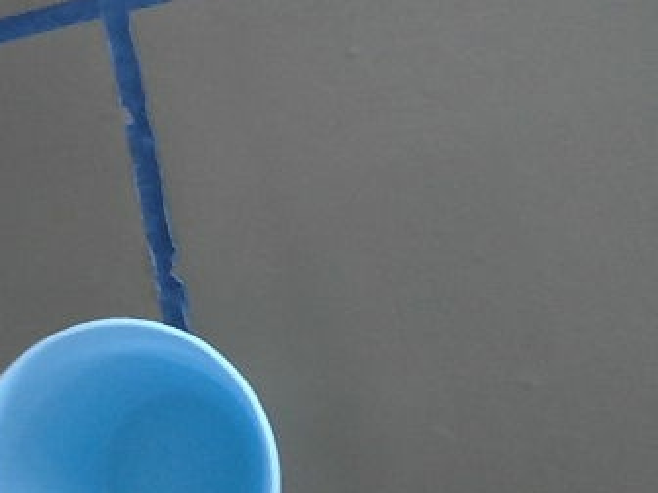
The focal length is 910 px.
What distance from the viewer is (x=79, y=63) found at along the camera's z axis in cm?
32.0

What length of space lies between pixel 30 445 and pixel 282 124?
0.452ft

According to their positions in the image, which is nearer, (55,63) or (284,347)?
(284,347)

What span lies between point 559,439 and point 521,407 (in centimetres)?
1.5

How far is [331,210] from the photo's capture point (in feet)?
1.01

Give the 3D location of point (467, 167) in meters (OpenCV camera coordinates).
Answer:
(0.046, -0.027, 0.312)

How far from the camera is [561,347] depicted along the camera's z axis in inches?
11.80

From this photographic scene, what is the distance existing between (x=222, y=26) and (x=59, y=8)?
0.200 ft

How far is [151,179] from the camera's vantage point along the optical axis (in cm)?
31.2

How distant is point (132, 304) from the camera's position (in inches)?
11.93

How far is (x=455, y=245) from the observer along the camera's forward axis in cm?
30.6

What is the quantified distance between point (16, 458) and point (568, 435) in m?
0.17

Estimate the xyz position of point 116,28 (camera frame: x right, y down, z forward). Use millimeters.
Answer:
(-77, -79, 323)

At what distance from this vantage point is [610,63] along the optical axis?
0.32 metres

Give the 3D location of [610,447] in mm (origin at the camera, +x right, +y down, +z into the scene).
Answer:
(87, 63, 294)

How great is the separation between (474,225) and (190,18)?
0.12 metres

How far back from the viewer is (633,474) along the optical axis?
292 mm

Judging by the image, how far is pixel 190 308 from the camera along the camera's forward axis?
0.30 metres

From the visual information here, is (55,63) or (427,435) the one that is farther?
(55,63)

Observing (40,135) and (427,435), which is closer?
(427,435)
